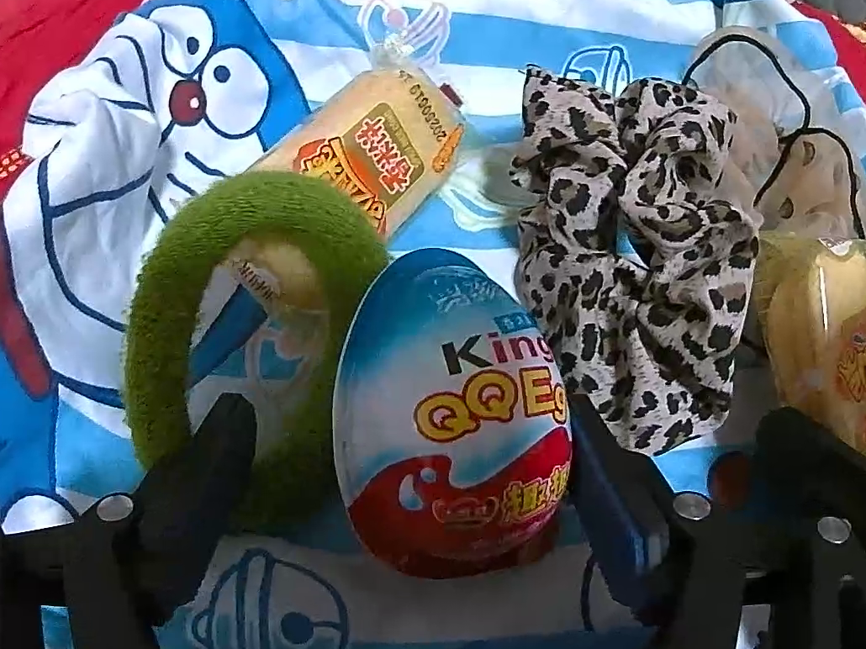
Does the Kinder egg have a width larger than 20 millimeters?
Answer:
yes
Tell me how far into the scene the Kinder egg sits, measured from the camera. [millimeters]
Answer:
around 83 millimeters
Range to the leopard scrunchie in millimeters?
Answer:
around 116 millimeters
Find the distance between the small yellow snack near (830, 336) and the camera. [millimeters]
Answer:
around 95 millimeters
